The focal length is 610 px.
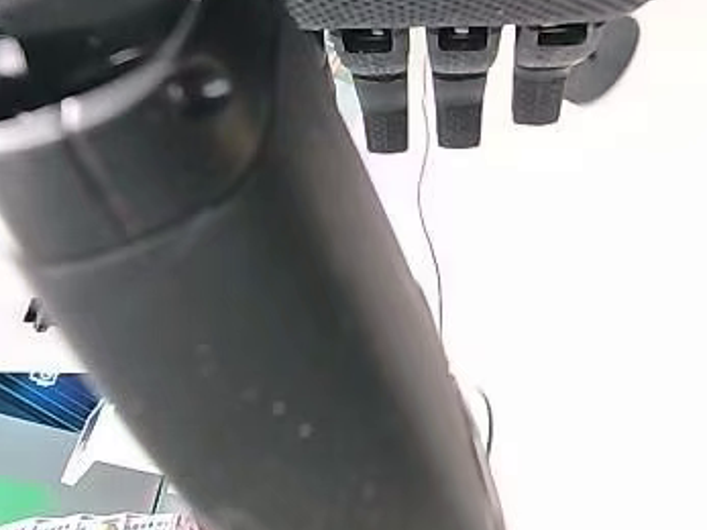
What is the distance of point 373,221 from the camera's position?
0.074m

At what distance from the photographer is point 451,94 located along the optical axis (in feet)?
0.550

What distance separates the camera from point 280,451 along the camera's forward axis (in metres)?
0.075

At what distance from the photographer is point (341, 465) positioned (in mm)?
77

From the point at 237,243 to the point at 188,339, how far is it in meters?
0.012

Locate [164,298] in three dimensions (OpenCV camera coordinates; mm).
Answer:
(-19, 3, 63)

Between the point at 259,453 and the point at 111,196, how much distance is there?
3.5cm

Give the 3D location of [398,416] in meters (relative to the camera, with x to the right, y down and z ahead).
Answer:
(0.006, 0.018, 0.078)

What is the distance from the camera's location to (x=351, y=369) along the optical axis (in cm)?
7.2

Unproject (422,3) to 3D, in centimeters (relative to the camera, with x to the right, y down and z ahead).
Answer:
(0.9, -3.4, 7.5)

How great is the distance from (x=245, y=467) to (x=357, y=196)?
0.115 feet

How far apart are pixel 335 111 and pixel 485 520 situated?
6.8 centimetres

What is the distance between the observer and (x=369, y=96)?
160 millimetres

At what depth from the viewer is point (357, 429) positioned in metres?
0.075

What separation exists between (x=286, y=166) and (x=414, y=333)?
0.030m

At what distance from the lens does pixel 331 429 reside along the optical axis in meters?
0.074

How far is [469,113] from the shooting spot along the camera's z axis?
17.6cm

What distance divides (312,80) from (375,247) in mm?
21
